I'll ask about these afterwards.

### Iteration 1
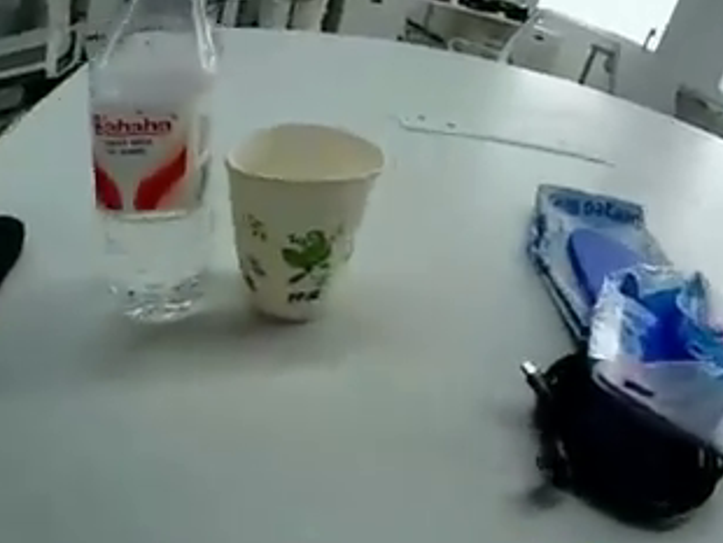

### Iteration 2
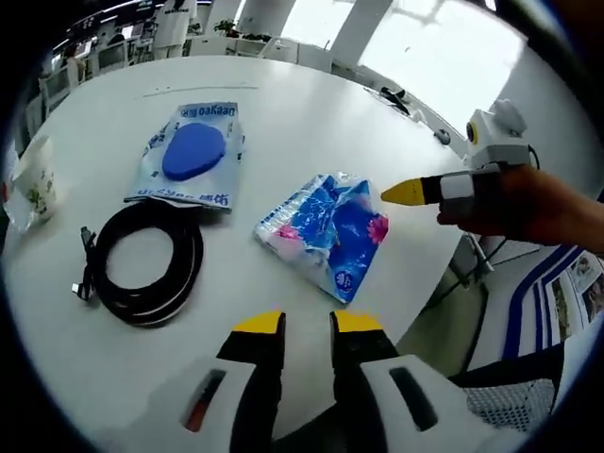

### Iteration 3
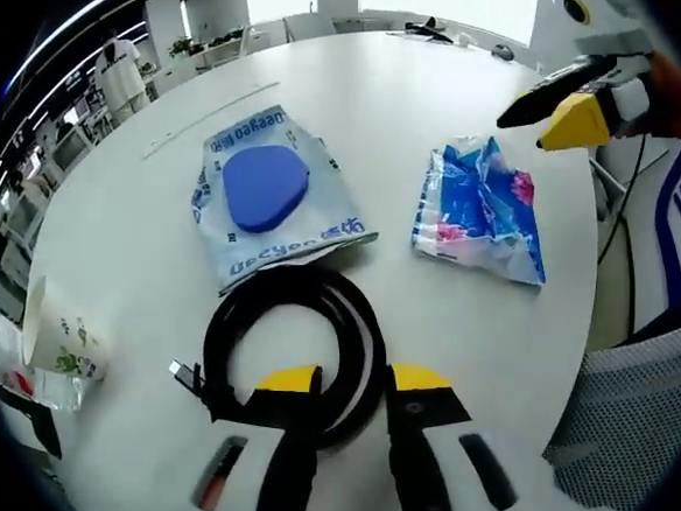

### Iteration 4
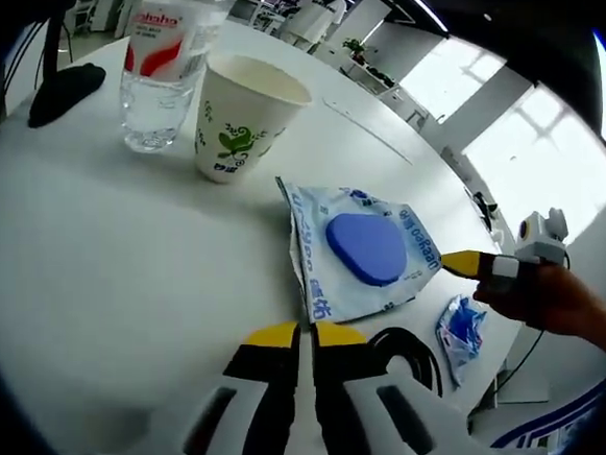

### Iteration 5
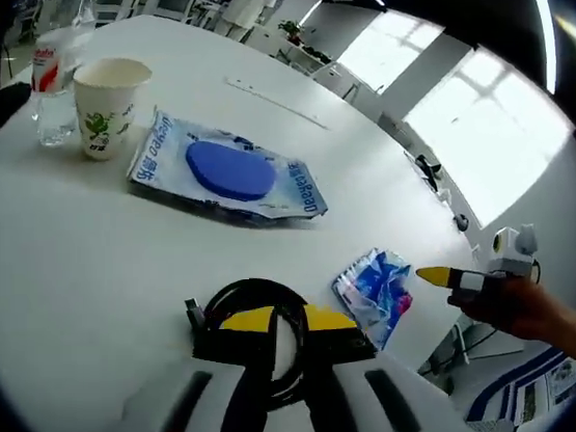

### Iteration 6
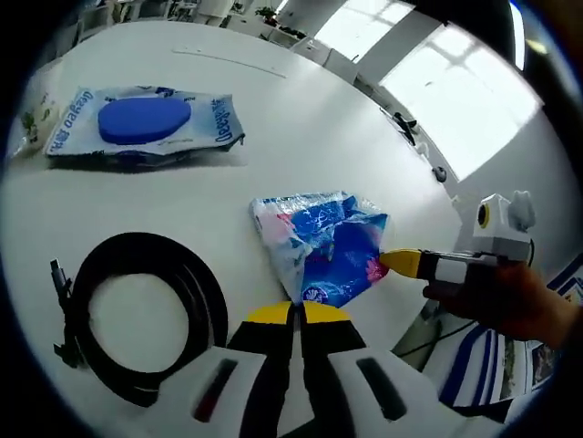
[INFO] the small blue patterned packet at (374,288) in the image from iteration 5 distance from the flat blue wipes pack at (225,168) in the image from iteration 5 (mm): 224
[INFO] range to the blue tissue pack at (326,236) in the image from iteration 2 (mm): 157
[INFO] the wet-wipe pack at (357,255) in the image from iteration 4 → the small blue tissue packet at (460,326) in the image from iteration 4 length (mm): 215
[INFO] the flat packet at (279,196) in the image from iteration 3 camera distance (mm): 180
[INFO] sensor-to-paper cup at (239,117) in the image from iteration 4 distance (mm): 107
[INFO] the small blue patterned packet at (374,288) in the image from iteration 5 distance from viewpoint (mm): 249
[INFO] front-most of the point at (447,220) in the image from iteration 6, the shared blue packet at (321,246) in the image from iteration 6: shared blue packet at (321,246) in the image from iteration 6
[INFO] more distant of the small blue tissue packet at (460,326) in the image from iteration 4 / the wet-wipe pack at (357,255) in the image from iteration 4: small blue tissue packet
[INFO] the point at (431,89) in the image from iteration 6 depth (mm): 1588
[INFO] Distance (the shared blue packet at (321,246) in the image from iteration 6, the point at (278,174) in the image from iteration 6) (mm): 88
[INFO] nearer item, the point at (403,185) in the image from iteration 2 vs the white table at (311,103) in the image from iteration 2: point at (403,185) in the image from iteration 2
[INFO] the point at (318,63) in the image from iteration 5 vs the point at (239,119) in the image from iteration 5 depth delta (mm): 2467
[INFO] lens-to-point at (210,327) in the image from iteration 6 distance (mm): 93
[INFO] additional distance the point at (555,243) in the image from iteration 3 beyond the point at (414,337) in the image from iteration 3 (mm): 26
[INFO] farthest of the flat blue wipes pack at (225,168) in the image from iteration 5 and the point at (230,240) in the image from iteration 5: flat blue wipes pack at (225,168) in the image from iteration 5
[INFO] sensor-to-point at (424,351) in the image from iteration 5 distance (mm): 249
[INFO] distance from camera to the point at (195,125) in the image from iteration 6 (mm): 154
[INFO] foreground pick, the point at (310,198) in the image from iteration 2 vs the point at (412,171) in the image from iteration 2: point at (310,198) in the image from iteration 2
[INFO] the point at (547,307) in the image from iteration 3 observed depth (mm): 128
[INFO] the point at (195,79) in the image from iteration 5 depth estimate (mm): 322
